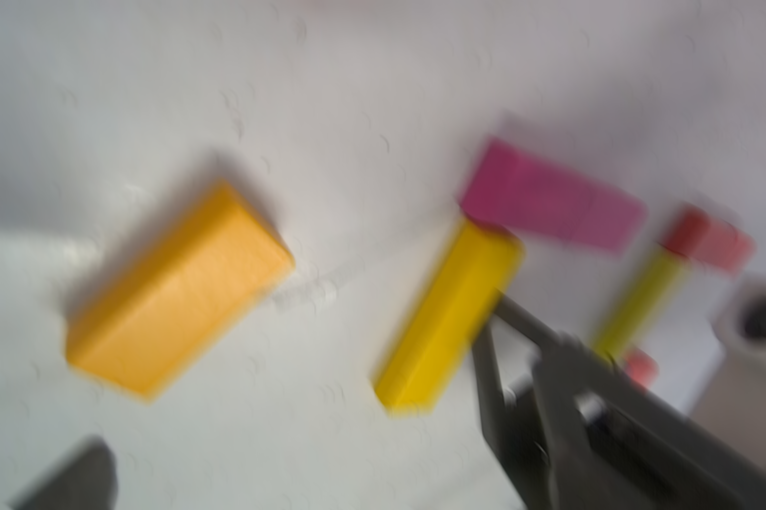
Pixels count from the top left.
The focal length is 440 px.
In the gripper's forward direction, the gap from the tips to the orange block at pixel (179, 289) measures 0.037 metres.
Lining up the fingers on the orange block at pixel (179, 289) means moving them 0.044 metres to the left and 0.017 metres up.
